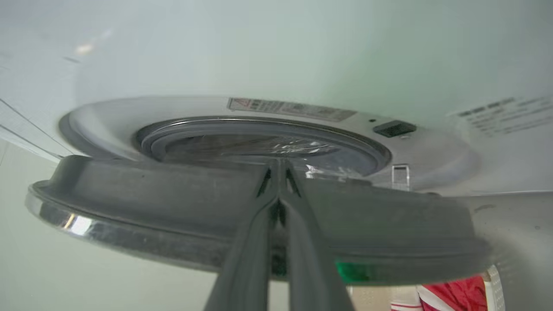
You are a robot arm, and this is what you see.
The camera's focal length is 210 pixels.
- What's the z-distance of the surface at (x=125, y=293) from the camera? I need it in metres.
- Around 0.440 m.
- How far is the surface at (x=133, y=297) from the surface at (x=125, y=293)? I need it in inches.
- approx 0.8 in
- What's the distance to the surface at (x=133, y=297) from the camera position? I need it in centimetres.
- Close to 44.2 cm.
